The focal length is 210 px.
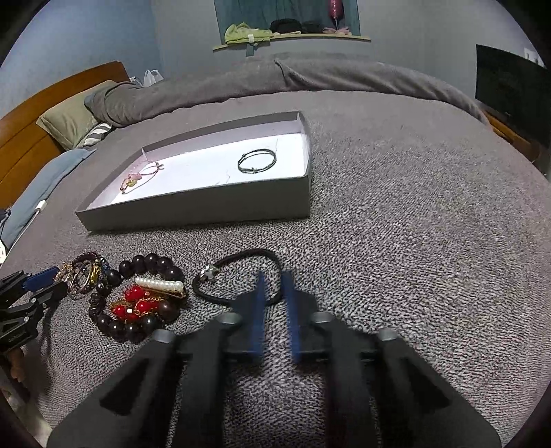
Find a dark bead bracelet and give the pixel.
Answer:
(134, 300)

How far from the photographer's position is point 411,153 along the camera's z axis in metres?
0.217

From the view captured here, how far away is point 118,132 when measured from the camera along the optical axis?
2.397 ft

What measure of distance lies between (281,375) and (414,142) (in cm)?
31.9

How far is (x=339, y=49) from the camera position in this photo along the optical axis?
1495 mm

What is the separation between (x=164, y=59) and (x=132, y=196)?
2.521 metres

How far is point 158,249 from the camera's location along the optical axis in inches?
6.46

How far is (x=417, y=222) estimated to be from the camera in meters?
0.137

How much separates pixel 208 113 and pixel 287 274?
0.561 metres

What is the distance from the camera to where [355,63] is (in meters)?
0.522

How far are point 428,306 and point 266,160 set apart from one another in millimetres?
218

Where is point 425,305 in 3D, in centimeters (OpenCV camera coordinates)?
(8.6, 4.5, 9.1)

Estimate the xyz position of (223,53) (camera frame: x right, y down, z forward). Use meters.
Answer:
(-0.517, -1.797, 1.624)

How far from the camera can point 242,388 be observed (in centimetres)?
8.0

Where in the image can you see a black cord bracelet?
(238, 279)

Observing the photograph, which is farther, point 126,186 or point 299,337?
point 126,186

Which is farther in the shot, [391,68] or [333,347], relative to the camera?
[391,68]

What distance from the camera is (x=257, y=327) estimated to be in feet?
0.259

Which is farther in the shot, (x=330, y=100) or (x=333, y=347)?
(x=330, y=100)
